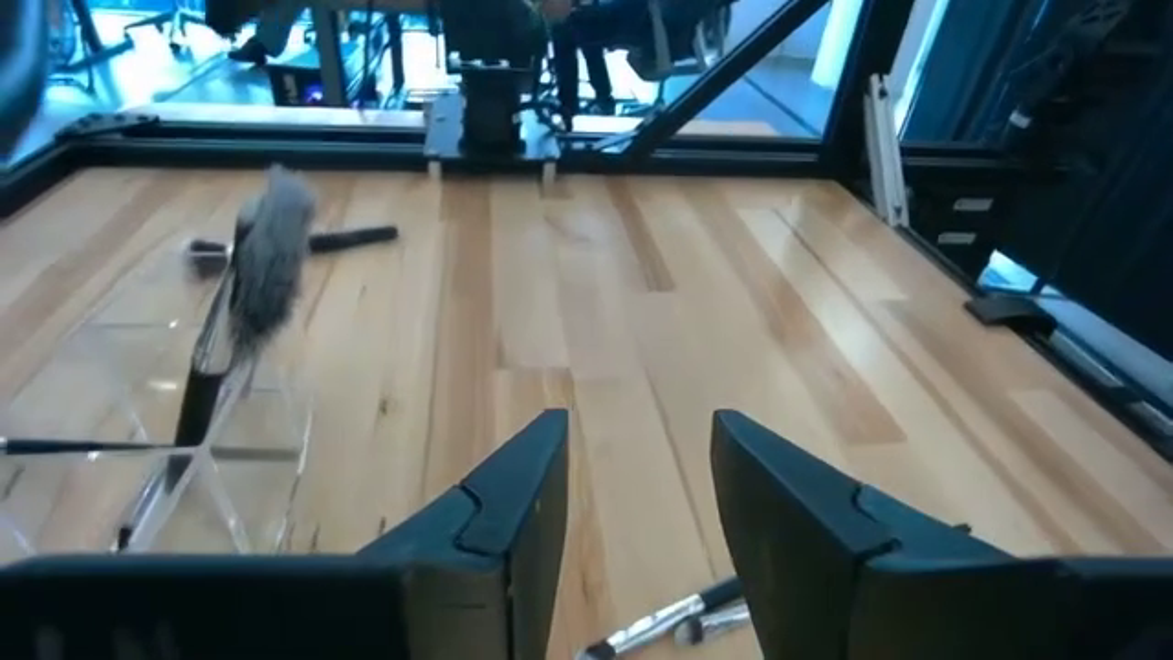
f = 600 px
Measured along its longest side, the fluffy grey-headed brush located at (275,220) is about 0.068 meters.
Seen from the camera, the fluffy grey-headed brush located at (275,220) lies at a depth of 0.198 meters.
